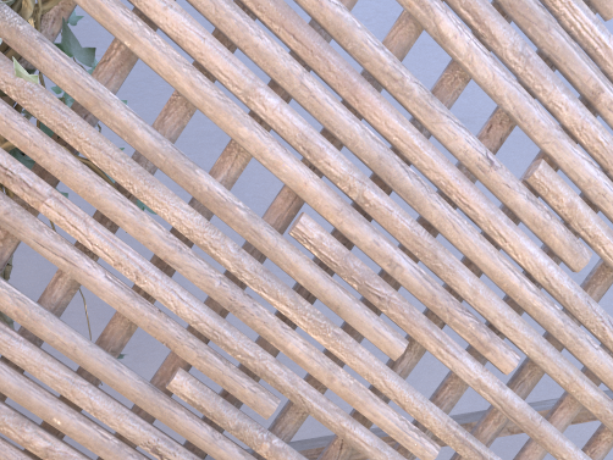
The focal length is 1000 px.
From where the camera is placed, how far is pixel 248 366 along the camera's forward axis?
4.26 ft

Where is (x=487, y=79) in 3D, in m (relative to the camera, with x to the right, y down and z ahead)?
(0.22, -0.17, 1.34)

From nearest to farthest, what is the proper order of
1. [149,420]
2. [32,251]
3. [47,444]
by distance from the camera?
[47,444], [149,420], [32,251]

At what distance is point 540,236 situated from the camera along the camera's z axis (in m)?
1.36

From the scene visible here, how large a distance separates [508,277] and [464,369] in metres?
0.13

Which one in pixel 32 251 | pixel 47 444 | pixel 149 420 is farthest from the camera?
pixel 32 251

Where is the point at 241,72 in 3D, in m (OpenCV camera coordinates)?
(-0.07, -0.16, 1.29)

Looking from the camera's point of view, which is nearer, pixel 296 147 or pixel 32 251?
pixel 296 147

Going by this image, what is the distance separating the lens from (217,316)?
129cm

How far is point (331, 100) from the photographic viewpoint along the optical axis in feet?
4.29

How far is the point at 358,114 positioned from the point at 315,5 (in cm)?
12

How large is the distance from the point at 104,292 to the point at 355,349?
0.30 m

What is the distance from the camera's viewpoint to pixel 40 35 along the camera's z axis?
4.13 ft

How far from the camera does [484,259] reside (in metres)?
1.34

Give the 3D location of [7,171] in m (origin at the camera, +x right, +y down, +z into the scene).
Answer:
(-0.32, -0.05, 1.25)

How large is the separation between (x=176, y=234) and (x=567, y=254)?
0.49m

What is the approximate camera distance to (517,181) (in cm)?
135

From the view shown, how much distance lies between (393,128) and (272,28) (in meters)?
0.17

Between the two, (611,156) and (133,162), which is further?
(611,156)

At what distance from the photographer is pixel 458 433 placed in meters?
1.34

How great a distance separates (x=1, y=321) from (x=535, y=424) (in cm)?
68

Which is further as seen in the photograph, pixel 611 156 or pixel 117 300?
pixel 611 156

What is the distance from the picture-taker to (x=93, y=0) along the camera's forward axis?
126cm
